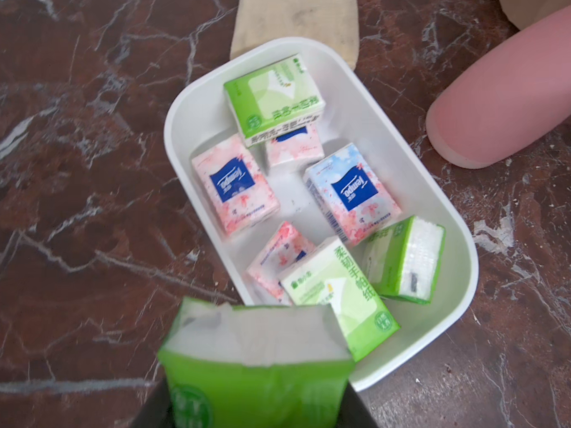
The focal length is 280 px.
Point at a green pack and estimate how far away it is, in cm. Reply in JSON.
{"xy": [403, 247], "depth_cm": 19.1}
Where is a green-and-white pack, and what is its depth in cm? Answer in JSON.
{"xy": [275, 100], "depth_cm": 23.4}
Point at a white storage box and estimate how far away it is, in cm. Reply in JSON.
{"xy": [200, 121], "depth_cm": 26.3}
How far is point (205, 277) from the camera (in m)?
0.258
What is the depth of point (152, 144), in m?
0.290
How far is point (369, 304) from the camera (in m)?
0.197
